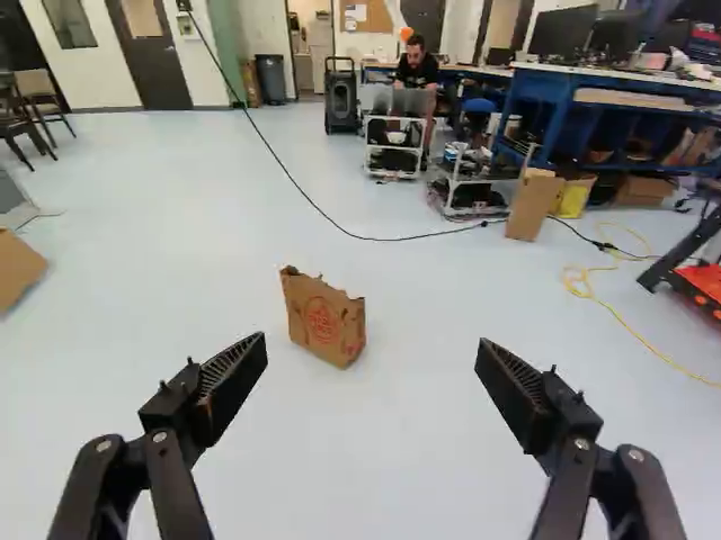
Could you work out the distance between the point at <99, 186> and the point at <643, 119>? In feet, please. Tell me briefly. About 15.3 feet, straight-line.
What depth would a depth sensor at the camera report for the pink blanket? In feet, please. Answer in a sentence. I don't see any pink blanket in this image.
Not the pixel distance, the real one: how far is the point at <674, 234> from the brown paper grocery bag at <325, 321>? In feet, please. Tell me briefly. Around 8.9 feet, point to point.
